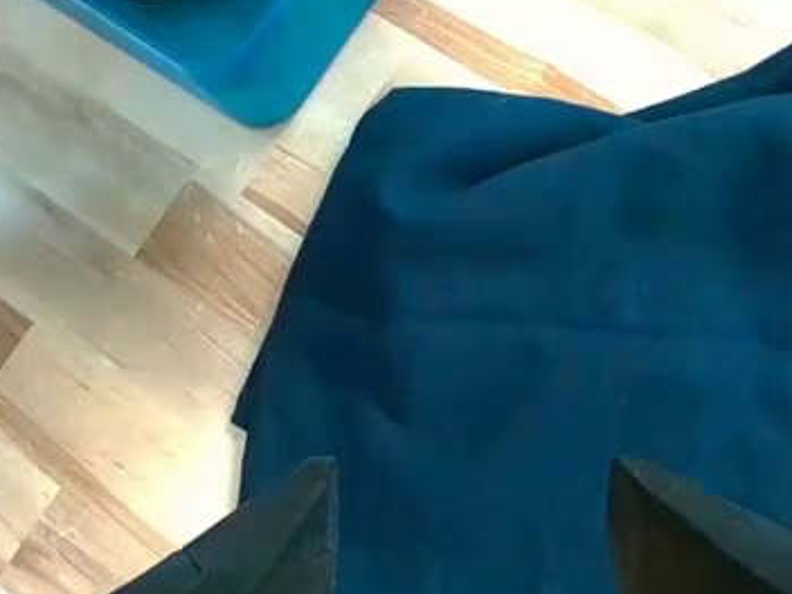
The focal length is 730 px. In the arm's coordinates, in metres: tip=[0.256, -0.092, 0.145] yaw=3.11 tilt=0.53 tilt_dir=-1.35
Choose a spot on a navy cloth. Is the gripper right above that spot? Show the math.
Navy cloth: at (595, 284)
Spot straight below the gripper: (506, 478)
Gap right in the image ≈ 0.032 m
Gap up in the image ≈ 0.066 m
Image right, in the arm's axes = (cos(yaw), sin(yaw)) = (cos(3.11), sin(3.11)) = (-1.000, 0.032)
Image up, in the arm's axes = (-sin(yaw), cos(yaw)) = (-0.032, -1.000)
Move = gap right · image right + gap up · image up = 0.032 · (-1.000, 0.032) + 0.066 · (-0.032, -1.000) = (-0.034, -0.065) m
Goal = tip + move = (0.256, -0.092) + (-0.034, -0.065) = (0.222, -0.157) m
Length of the move = √((-0.034)² + (-0.065)²) = 0.073 m
Lined up (within 0.02 m)? 0.073 ≥ 0.02, so no
